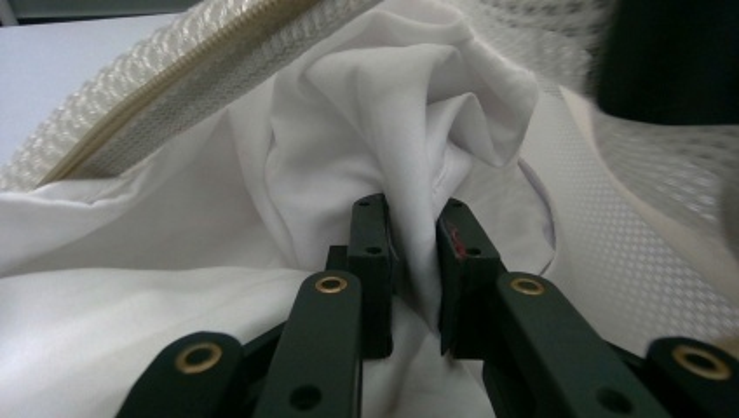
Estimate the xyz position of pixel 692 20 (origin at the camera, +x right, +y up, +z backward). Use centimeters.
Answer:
(4.6, 2.7, -5.3)

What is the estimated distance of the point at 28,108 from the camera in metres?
0.23

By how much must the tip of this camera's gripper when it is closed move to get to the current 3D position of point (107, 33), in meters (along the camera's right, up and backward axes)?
(-0.229, 0.154, -0.199)

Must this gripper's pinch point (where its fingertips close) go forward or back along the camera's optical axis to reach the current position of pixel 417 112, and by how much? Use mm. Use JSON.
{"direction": "back", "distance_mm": 24}

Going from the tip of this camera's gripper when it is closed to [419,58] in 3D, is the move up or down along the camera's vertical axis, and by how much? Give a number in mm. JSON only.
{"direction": "up", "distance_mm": 45}

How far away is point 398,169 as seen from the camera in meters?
0.09

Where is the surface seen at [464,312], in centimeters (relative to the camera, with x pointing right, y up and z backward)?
(1.9, -2.1, -7.7)

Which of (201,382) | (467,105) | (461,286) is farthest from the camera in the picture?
(467,105)

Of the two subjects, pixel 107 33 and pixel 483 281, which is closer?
pixel 483 281

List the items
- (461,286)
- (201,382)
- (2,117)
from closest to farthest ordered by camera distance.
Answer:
(201,382) < (461,286) < (2,117)

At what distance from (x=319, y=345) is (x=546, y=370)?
3.1 centimetres

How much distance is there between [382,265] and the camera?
7.6 centimetres

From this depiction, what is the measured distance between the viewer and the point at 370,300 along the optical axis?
0.08 m

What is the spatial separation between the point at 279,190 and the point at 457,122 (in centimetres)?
5.4

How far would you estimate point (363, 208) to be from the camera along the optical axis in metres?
0.10

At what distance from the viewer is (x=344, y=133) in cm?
10.5

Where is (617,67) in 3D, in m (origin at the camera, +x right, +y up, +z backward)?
(0.038, 0.022, -0.058)

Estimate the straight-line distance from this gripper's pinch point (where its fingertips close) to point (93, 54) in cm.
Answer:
30.6

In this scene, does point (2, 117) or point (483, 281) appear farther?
point (2, 117)

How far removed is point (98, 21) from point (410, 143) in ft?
1.22

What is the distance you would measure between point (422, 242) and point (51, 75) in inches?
11.93

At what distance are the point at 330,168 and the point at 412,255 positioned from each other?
0.04 m

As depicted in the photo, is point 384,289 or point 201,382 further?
point 384,289

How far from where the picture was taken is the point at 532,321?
0.06 metres

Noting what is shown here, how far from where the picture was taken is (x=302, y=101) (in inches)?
4.28

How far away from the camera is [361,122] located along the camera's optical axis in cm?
9.7

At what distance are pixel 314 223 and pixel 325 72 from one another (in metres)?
0.04
